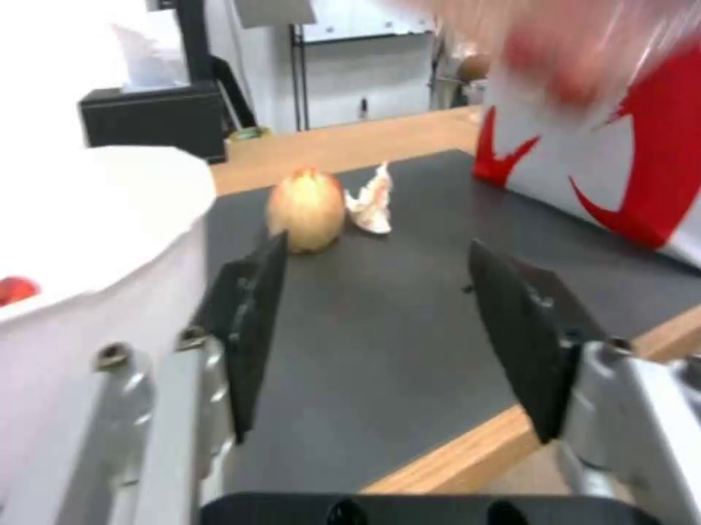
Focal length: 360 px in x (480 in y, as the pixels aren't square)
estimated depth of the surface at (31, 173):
28.4 centimetres
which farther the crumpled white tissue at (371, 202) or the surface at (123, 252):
the crumpled white tissue at (371, 202)
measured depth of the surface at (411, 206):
44.9 centimetres
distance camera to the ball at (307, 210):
34.5 centimetres
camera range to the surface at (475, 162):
52.7 centimetres
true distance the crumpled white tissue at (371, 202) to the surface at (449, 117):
52.8 centimetres
